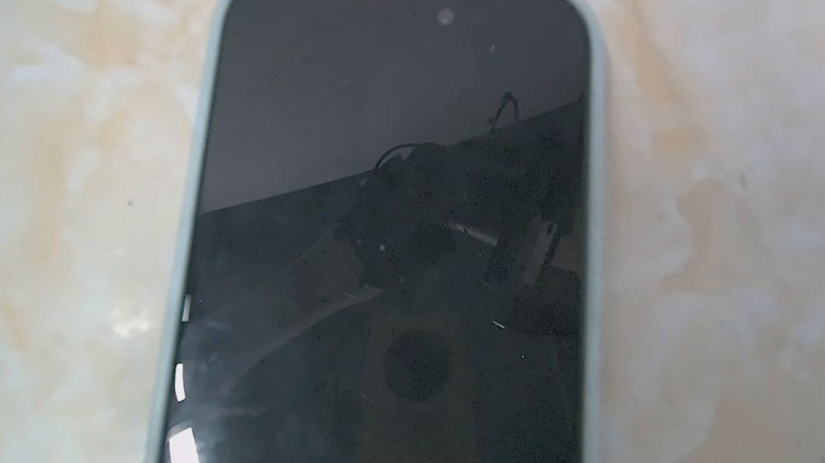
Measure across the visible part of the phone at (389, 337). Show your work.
Real size ≈ 7.5 cm
Edges: (165, 332), (597, 342)
Size in pixels = √((597 − 165)² + (342 − 332)²) = 432 px
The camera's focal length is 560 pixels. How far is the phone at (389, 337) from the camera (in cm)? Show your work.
Distance = focal length × real size ÷ size in pixels = 560 × 7.5 ÷ 432 = 9.7 cm
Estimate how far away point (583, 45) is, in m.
0.109
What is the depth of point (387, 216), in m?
0.102
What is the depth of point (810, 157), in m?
0.112
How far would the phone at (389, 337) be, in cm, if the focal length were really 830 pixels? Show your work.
Distance = focal length × real size ÷ size in pixels = 830 × 7.5 ÷ 432 = 14.4 cm
